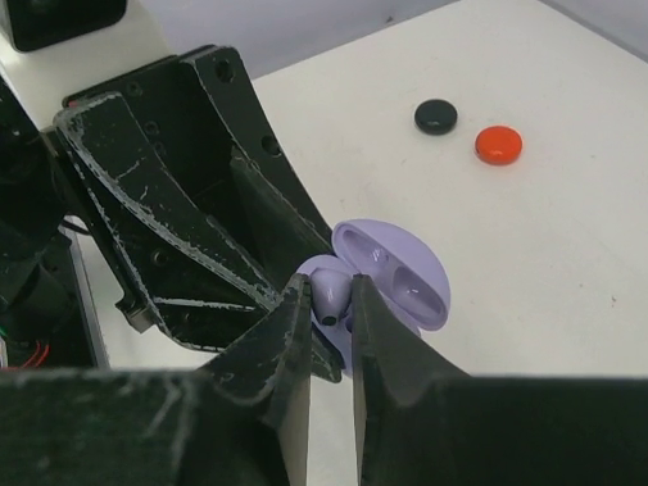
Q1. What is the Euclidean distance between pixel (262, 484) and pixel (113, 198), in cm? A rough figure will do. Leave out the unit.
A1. 14

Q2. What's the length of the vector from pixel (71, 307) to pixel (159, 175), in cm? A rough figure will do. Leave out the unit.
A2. 36

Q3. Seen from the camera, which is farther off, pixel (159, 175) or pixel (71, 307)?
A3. pixel (71, 307)

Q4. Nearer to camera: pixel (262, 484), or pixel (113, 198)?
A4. pixel (262, 484)

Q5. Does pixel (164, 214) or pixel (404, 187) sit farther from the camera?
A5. pixel (404, 187)

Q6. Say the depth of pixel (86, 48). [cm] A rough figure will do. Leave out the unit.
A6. 17

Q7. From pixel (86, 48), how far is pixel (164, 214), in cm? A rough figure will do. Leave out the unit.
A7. 7

